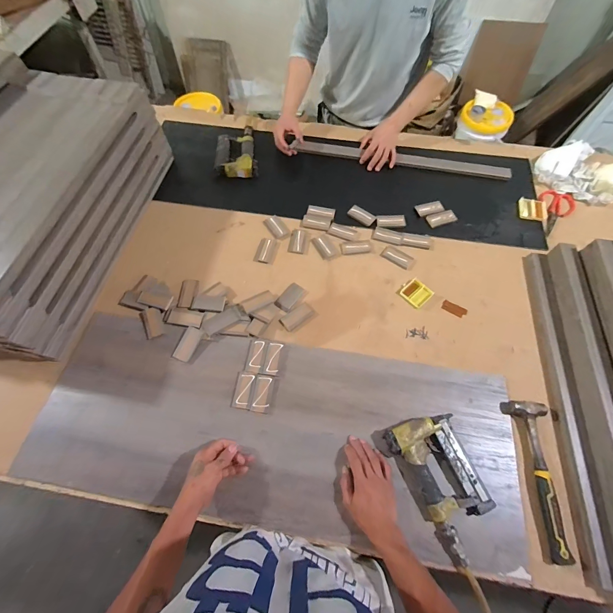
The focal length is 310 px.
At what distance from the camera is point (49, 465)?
25.42 inches

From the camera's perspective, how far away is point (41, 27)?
1.656 metres

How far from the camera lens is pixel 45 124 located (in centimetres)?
77.4

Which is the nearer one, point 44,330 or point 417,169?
point 44,330

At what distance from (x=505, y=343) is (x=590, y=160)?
80.7 cm

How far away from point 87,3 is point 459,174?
8.221 ft

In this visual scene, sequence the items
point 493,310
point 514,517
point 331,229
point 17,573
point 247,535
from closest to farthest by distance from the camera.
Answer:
point 247,535 → point 514,517 → point 493,310 → point 331,229 → point 17,573

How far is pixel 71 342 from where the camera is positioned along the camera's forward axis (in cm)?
75.5

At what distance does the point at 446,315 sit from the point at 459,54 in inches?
31.01

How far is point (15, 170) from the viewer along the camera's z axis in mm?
695

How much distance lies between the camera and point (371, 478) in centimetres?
58.6

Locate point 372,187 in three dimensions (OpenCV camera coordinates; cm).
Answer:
(21.8, -39.4, 101.9)

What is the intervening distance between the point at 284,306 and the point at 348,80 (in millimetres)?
805

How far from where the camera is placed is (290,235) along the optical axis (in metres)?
0.901

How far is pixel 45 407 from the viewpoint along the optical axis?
67.8 cm

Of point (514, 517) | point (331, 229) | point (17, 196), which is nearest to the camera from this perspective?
point (514, 517)

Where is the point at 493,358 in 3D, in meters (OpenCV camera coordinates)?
(0.457, 0.127, 0.755)

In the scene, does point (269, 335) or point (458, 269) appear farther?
point (458, 269)

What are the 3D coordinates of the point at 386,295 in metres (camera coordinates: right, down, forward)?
(0.209, -0.028, 0.811)

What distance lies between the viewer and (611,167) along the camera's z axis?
986 mm

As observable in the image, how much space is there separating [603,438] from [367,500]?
49.0cm

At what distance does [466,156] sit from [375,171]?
1.029 feet

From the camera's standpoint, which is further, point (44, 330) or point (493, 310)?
point (493, 310)
